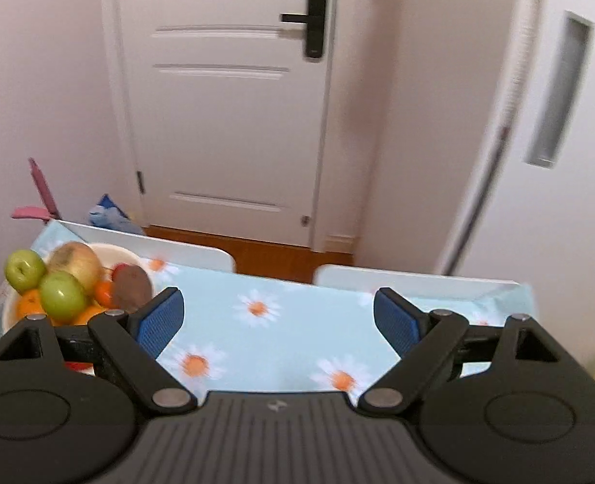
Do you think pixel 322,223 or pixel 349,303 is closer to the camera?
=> pixel 349,303
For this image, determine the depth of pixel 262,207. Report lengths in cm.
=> 146.6
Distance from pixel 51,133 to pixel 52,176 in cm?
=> 13.9
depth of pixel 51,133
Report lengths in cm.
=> 89.5
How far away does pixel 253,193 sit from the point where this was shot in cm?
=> 142.4
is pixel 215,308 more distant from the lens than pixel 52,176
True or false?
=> False.
